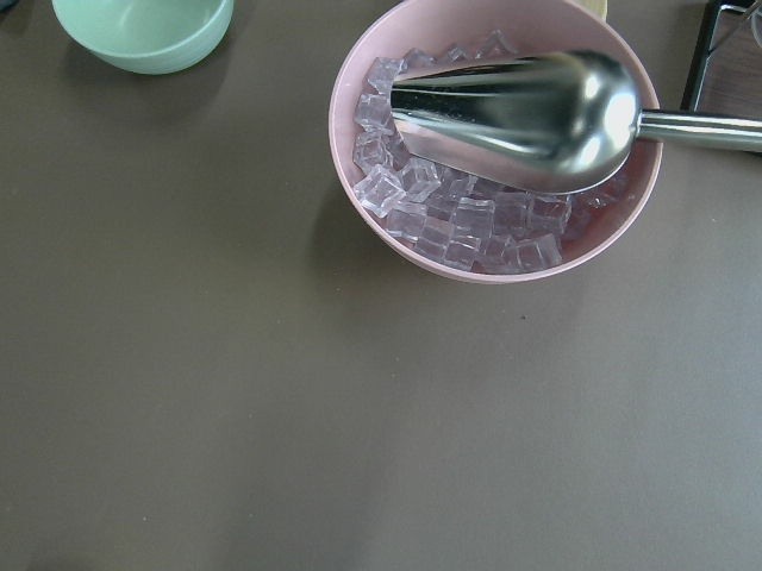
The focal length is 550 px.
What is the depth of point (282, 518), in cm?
36.9
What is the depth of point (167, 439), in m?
0.38
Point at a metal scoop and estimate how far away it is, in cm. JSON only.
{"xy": [549, 121], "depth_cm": 31.2}
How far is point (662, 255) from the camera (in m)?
0.41
